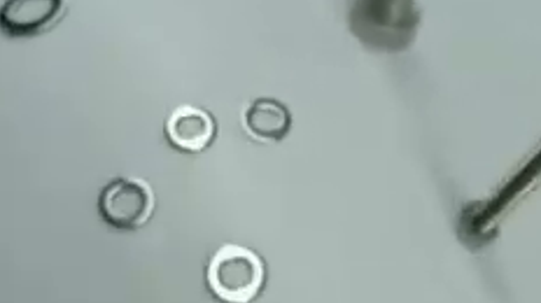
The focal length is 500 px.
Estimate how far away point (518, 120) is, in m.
0.185
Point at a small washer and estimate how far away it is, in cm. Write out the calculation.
Position in the image: (236, 271)
Edges: (206, 267), (264, 282)
Size in pixels = √((264 − 206)² + (282 − 267)²) = 60 px
Real size ≈ 1.9 cm
Depth = focal length × real size / size in pixels = 500 × 1.9 / 60 = 15.8 cm
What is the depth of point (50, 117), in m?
0.190
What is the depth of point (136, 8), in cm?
22.4
